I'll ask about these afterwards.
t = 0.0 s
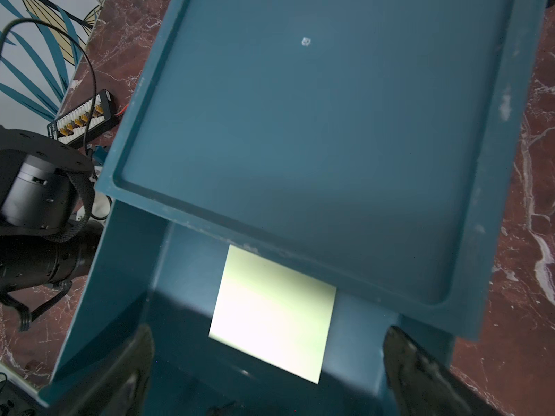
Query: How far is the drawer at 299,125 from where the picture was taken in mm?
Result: 115 mm
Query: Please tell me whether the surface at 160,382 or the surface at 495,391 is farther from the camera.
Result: The surface at 495,391
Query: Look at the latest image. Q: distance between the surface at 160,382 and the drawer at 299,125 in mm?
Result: 185 mm
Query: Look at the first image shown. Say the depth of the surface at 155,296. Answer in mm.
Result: 186 mm
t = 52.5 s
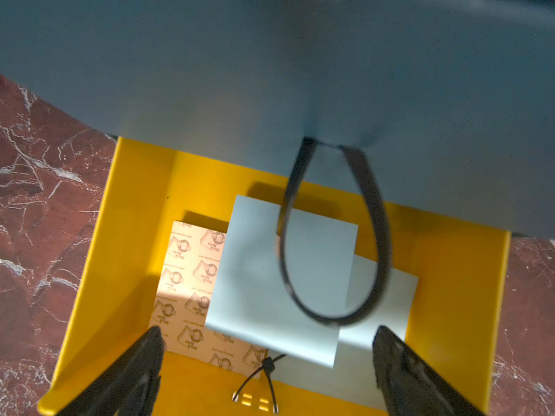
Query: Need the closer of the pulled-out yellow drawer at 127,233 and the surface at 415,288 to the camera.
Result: The pulled-out yellow drawer at 127,233
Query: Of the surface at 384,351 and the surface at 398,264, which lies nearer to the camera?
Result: The surface at 384,351
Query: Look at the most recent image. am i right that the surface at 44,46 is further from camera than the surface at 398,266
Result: No
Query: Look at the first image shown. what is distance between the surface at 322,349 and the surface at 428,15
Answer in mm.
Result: 175 mm
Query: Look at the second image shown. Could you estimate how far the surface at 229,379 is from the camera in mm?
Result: 139 mm
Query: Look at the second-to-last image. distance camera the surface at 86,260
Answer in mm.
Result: 233 mm
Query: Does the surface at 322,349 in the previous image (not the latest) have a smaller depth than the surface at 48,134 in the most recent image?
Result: Yes
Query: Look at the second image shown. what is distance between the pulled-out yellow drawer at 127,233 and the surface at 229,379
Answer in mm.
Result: 100 mm
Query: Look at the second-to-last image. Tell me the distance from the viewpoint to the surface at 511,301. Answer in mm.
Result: 273 mm
